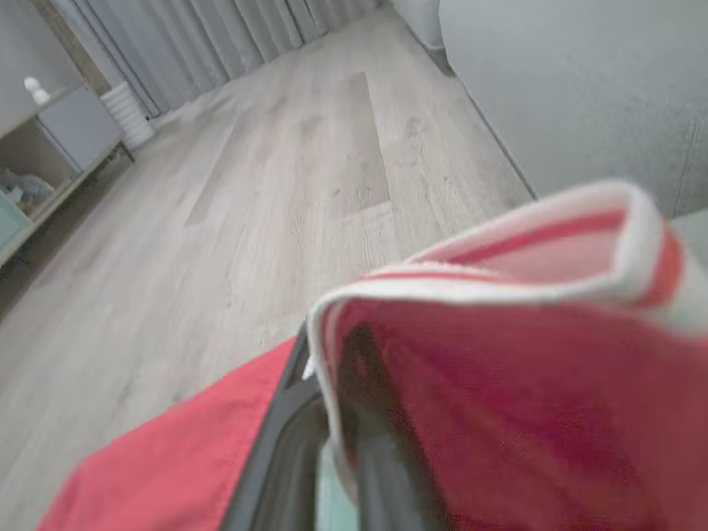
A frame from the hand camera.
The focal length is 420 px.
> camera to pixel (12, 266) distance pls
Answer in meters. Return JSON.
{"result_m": 1.91}
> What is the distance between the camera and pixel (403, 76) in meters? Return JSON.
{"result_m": 1.74}
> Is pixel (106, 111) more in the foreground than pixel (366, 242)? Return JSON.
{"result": false}
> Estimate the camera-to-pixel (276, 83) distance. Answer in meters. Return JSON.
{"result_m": 2.54}
